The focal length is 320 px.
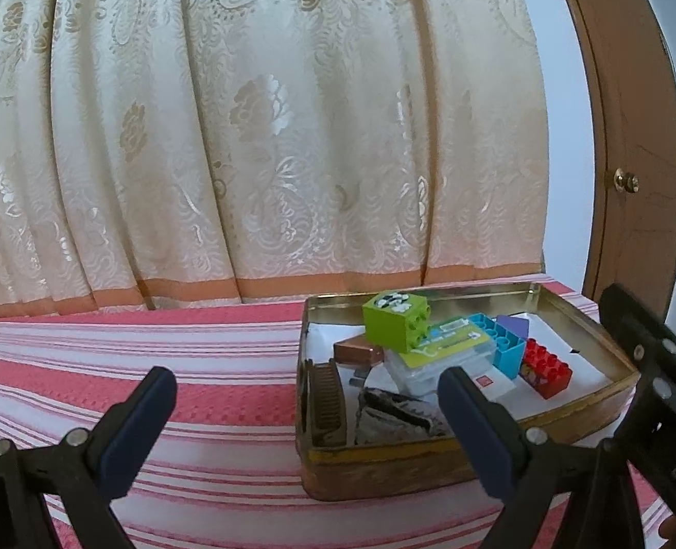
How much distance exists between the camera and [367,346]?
24.6 cm

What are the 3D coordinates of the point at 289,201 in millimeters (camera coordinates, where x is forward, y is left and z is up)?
(396, 62, 94)

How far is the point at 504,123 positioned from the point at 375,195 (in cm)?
23.9

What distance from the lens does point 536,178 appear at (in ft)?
1.411

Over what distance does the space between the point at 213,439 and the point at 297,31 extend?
1.458 feet

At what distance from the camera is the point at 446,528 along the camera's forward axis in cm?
13.1

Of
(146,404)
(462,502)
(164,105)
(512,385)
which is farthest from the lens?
(164,105)

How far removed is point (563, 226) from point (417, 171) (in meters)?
0.425

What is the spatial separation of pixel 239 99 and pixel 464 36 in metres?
0.333

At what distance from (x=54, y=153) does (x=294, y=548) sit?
20.82 inches

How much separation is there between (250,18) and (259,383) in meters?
0.427

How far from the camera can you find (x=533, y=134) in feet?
1.305

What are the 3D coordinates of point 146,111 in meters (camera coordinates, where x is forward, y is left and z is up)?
(0.309, 0.240, 0.213)

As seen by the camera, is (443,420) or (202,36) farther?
(202,36)

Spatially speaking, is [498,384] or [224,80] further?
[224,80]

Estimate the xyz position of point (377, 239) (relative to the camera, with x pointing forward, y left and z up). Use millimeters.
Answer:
(443, -56, 49)

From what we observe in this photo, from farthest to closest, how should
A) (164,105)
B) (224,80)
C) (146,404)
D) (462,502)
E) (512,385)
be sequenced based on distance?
(224,80) → (164,105) → (512,385) → (462,502) → (146,404)

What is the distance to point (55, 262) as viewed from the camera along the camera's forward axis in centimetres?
34.9

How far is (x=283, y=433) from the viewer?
213mm

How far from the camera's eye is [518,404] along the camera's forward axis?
0.704ft

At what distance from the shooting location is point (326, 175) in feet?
1.277

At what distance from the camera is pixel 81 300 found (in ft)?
1.256

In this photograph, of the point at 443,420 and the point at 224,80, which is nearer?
the point at 443,420
